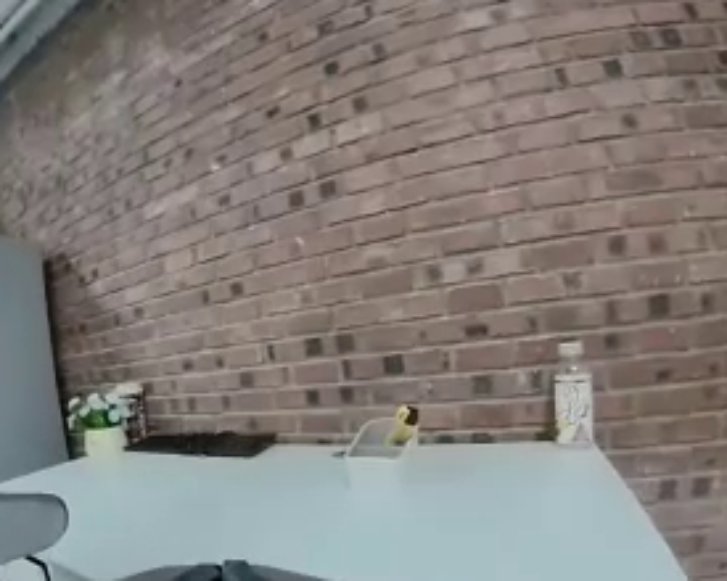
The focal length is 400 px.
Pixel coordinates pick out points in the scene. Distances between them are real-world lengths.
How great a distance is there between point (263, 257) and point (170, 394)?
0.471 metres

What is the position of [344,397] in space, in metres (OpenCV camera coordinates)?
(-0.034, 0.232, 0.868)

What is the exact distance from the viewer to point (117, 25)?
1.133 meters

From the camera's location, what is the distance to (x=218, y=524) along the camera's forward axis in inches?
18.59

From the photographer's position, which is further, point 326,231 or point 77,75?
point 77,75

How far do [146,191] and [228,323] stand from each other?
485mm

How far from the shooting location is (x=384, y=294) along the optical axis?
0.864 metres

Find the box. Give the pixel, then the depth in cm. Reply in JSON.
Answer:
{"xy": [376, 439], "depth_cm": 65.7}

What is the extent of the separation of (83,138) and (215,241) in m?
0.723

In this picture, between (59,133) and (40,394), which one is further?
(59,133)

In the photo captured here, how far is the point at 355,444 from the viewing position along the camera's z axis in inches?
23.85

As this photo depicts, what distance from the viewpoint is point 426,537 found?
1.399ft

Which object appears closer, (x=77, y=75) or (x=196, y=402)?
(x=196, y=402)

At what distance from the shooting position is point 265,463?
742 mm

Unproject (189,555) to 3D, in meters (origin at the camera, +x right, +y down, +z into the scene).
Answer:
(-0.194, 0.322, 0.382)

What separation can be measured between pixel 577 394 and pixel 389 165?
0.561 meters

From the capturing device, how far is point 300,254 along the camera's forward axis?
0.916 m

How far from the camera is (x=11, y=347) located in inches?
35.57
